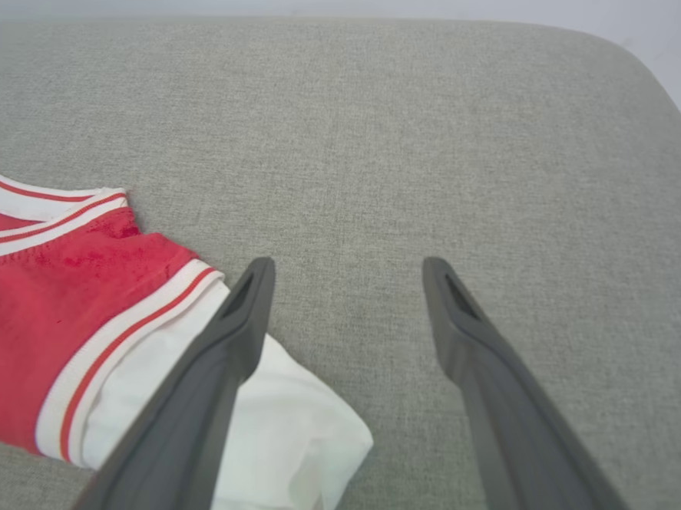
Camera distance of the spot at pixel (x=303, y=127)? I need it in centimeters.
24.1 cm.
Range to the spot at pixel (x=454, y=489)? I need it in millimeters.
150 mm.
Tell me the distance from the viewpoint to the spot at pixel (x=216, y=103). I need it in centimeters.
25.7 cm.
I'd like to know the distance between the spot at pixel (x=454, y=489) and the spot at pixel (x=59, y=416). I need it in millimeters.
152 mm.
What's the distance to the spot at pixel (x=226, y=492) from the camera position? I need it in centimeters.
13.5 cm.
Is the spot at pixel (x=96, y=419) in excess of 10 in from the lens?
No.
